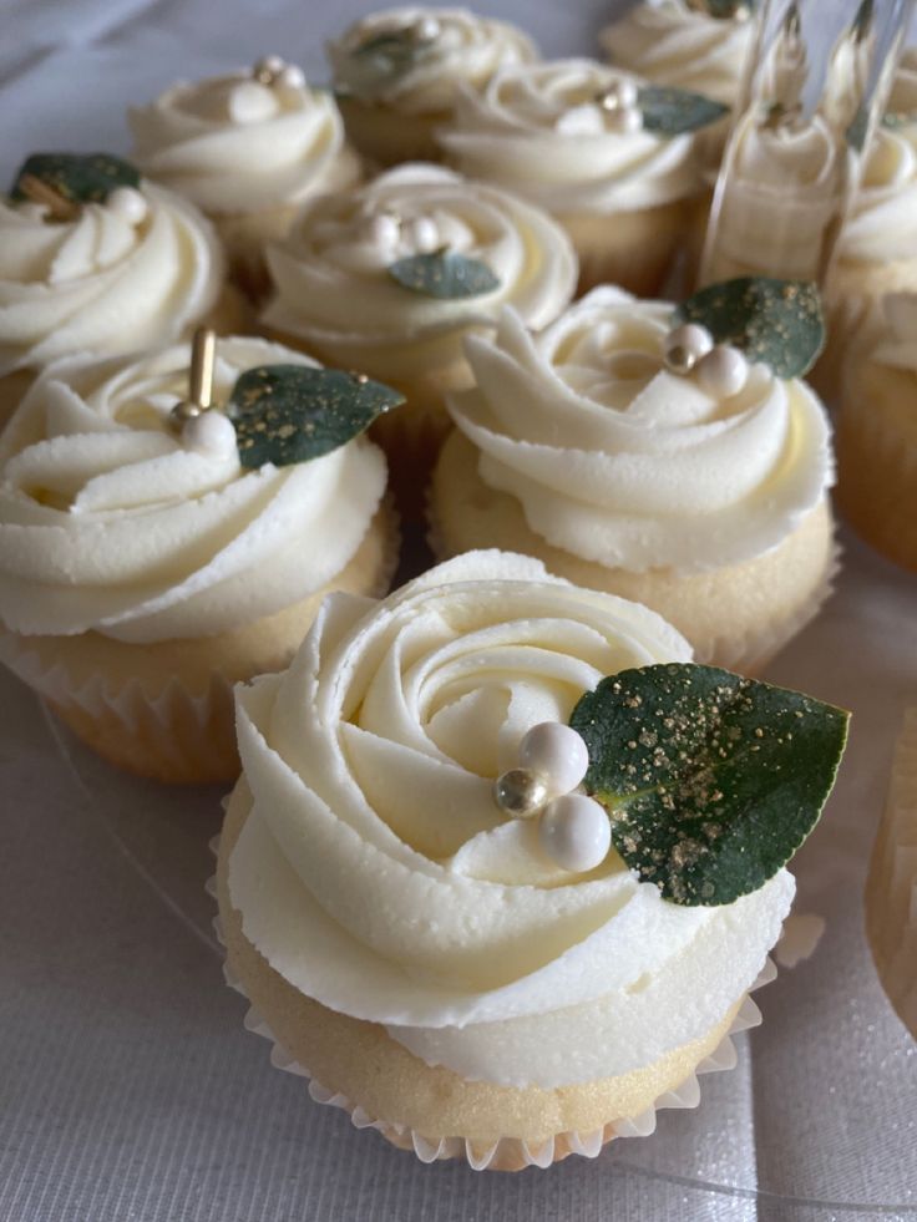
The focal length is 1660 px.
the green sugar leaf decoration at pixel 707,774 width, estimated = 2.8 centimeters.
real length of the blurred background cupcake at pixel 647,471 = 6.1 centimeters.
the gold decorative pick at pixel 198,378 real width = 0.4 centimeters.
the cupcake at pixel 506,861 width estimate = 6.9 centimeters.
